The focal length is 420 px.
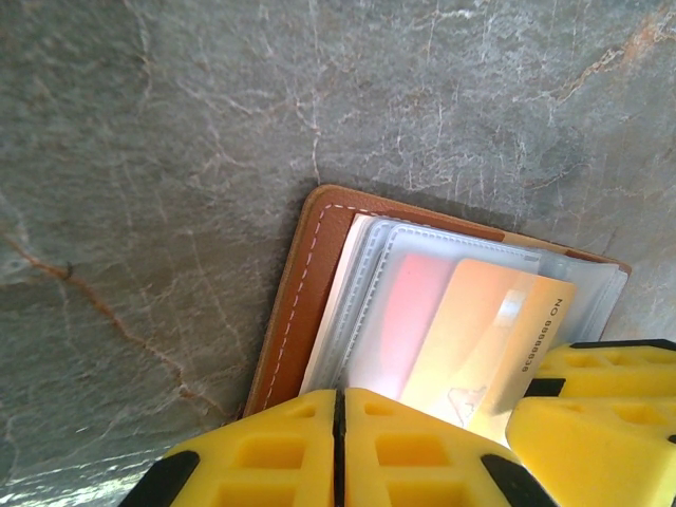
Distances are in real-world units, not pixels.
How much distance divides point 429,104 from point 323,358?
2.24 inches

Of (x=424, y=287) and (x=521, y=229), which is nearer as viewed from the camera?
(x=424, y=287)

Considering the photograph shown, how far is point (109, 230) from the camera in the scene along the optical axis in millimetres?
62

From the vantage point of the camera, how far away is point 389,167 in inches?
3.38

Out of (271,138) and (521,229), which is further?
(521,229)

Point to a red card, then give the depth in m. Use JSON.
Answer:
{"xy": [407, 312], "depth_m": 0.093}

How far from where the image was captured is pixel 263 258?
78 millimetres

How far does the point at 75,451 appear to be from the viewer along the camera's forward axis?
2.88 inches

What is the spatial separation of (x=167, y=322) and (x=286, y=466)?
1.28 inches

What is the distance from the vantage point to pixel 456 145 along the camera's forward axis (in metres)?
0.094

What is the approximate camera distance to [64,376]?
6.7 centimetres

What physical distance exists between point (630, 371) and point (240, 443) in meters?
0.122

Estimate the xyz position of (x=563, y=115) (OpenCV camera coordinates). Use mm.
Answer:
(62, -37, 111)

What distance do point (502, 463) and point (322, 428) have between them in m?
0.029

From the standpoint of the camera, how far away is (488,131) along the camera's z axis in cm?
9.8

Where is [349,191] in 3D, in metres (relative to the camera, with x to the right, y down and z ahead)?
(0.003, -0.012, 0.079)

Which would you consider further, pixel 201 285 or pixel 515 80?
pixel 515 80

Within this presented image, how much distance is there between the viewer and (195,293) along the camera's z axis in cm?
7.4
